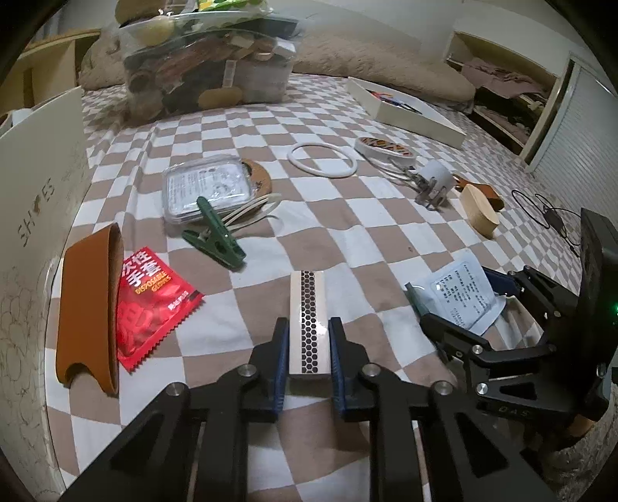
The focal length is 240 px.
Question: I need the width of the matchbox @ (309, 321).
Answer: about 0.7 inches

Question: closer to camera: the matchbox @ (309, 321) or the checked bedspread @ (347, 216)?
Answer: the matchbox

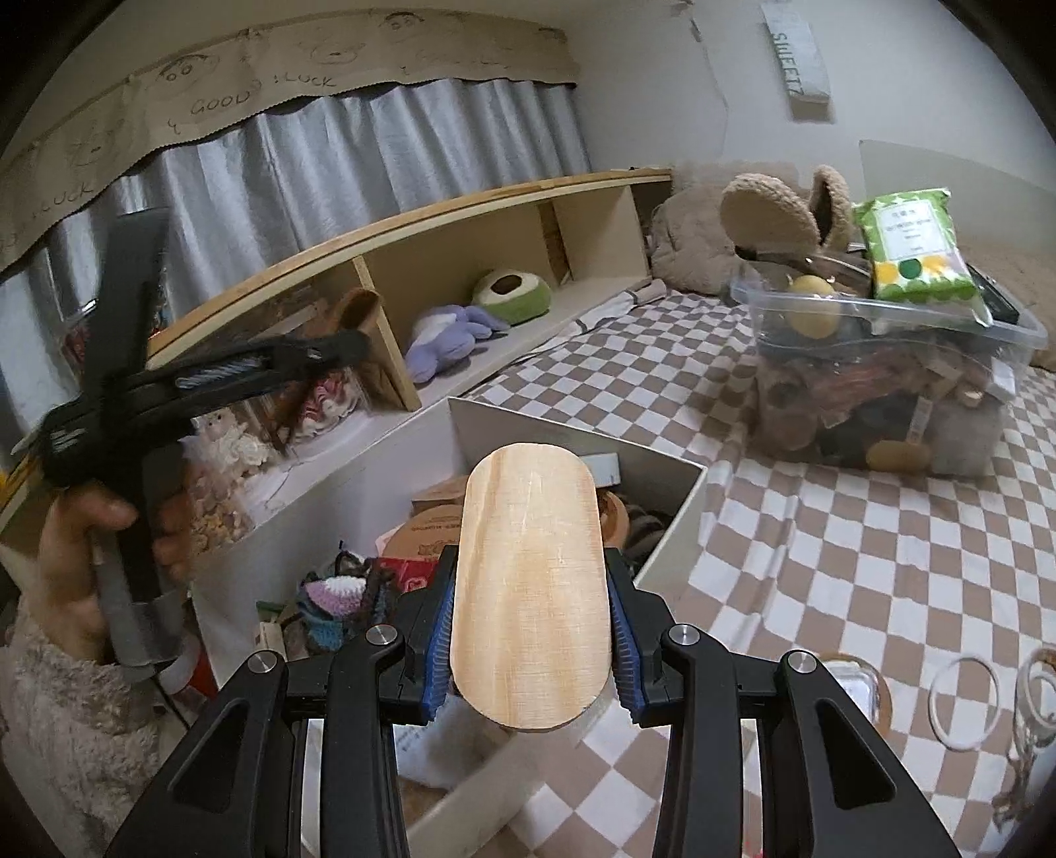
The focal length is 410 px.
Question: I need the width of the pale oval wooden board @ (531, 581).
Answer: about 1.5 inches

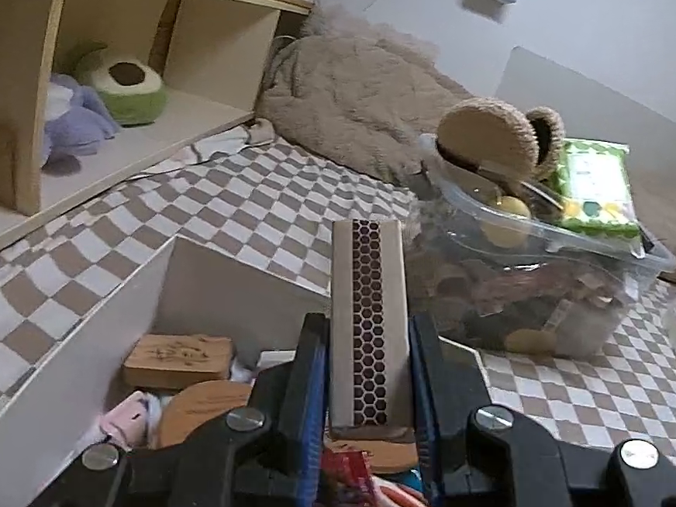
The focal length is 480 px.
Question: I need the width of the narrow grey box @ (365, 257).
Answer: about 0.7 inches

